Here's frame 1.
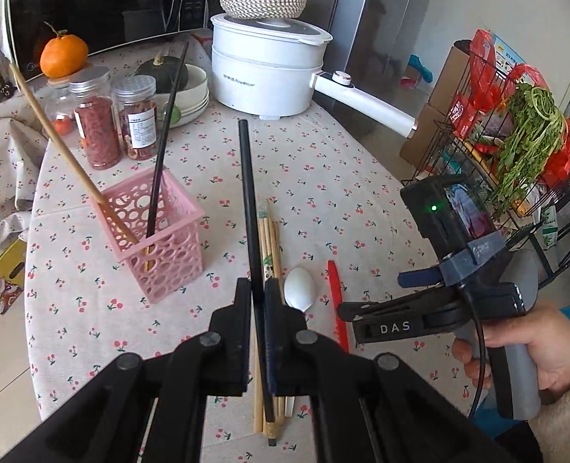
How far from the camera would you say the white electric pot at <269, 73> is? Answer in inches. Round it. 15 inches
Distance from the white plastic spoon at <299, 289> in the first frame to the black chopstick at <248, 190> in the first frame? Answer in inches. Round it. 6 inches
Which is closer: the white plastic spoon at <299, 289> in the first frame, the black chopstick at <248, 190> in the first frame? the black chopstick
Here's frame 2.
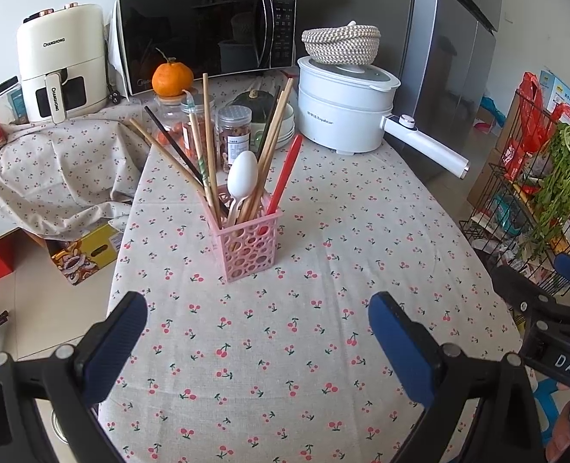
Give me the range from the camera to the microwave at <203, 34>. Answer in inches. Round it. 17 inches
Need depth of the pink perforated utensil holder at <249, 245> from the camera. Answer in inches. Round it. 11 inches
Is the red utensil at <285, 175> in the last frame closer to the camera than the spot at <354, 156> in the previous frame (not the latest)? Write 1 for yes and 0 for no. 1
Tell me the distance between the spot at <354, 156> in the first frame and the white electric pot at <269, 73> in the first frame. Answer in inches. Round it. 8 inches
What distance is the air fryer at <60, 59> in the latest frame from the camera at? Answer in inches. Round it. 12 inches
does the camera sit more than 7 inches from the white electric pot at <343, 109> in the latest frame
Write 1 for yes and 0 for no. 1
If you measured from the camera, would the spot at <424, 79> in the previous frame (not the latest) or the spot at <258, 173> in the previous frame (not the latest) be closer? the spot at <258, 173> in the previous frame (not the latest)
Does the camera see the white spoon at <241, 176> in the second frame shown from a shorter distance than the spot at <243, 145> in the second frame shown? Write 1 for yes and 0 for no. 1
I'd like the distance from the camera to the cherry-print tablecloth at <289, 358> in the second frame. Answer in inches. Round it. 10 inches
